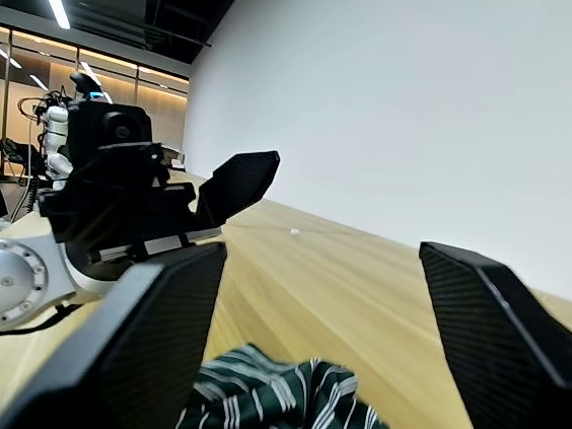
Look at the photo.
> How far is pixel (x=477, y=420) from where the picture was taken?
2.6 inches
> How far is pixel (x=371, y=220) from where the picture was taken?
38.8 inches
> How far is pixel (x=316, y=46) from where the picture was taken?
53.6 inches
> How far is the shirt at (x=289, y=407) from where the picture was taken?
8.3 inches
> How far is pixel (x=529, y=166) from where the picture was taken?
24.8 inches
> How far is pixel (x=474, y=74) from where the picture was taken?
29.7 inches
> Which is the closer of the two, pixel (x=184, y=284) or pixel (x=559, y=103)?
pixel (x=184, y=284)
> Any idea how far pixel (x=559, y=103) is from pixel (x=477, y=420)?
31.0 inches
